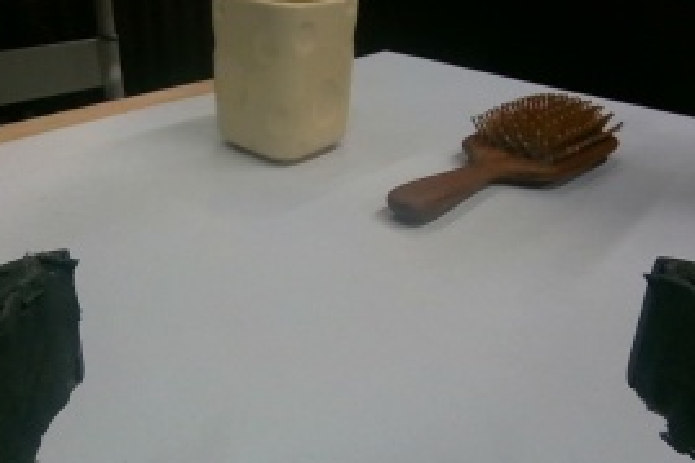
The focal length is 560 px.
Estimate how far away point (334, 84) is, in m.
0.404
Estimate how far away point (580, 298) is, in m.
0.285
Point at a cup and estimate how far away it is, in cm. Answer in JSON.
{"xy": [282, 65], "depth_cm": 36.8}
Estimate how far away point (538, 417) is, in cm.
21.6
